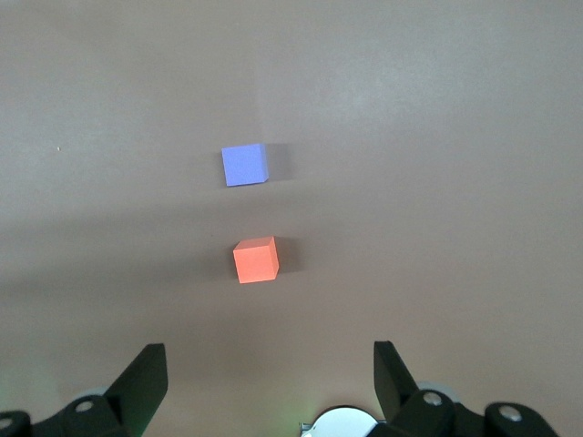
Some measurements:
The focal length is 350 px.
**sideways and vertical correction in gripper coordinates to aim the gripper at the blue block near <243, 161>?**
left by 0.063 metres; up by 0.105 metres

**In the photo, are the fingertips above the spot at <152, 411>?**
yep

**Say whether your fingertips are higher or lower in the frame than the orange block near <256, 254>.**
lower

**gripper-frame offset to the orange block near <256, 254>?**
left by 0.047 metres; down by 0.046 metres; forward by 0.420 metres

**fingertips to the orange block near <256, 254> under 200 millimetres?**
nope

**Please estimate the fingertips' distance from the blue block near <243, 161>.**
about 0.419 metres

